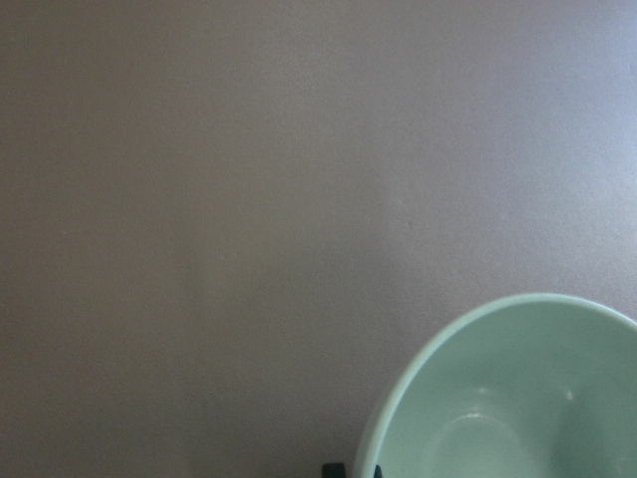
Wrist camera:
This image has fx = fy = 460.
Of the two, pixel x=545, y=35 and pixel x=195, y=241, which is closest to the camera?
Answer:
Pixel x=195, y=241.
Measure how far pixel x=274, y=152 and pixel x=345, y=244 are from each other. In centimetres, please.
Answer:
Approx. 5.4 centimetres.
Work out how far pixel x=327, y=228 is from the camera's viewpoint. In centimetres, please.
Answer:
Approx. 21.4 centimetres.
How far is pixel x=274, y=152 from where the picture was taken in centimetres?
Answer:
Approx. 21.5 centimetres.
How far is pixel x=301, y=58 located from pixel x=327, y=228 in centimetres?
Answer:
Approx. 8.8 centimetres.
How far is pixel x=301, y=58 from where the picture was taken in centimetres?
Answer:
Approx. 23.1 centimetres.
How far does the camera sit from pixel x=330, y=155 in centimetres?
Answer:
Approx. 22.1 centimetres.
